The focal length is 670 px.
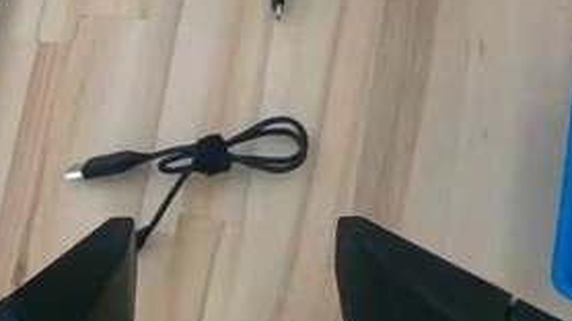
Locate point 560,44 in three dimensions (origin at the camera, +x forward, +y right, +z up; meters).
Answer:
(0.360, 0.137, 0.059)

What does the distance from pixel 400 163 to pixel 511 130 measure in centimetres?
5.6

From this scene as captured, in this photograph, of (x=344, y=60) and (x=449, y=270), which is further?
(x=344, y=60)

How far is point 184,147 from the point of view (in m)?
0.371

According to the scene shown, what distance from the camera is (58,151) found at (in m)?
0.388

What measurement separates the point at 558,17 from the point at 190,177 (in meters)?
0.210

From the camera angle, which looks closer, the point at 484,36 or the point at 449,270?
the point at 449,270

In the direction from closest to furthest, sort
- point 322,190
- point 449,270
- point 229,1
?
point 449,270, point 322,190, point 229,1

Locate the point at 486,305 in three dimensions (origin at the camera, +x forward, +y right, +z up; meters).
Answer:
(0.079, 0.022, -0.016)

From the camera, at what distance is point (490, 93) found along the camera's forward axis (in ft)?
1.180

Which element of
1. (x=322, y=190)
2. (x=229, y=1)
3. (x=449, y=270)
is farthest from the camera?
(x=229, y=1)

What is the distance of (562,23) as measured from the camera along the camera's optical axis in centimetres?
36.2

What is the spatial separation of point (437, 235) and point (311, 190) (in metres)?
0.066

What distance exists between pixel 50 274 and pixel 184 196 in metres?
0.293

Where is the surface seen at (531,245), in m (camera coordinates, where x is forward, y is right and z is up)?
(0.342, 0.115, -0.041)

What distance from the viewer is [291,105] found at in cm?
37.4

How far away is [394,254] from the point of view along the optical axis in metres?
0.094

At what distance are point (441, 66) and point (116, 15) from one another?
0.194 meters

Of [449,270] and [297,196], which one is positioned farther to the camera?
[297,196]

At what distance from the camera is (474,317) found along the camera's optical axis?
0.247 ft

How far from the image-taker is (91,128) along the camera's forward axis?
1.276 ft

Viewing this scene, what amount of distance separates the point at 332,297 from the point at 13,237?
18.9 centimetres

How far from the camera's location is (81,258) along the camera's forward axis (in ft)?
0.282
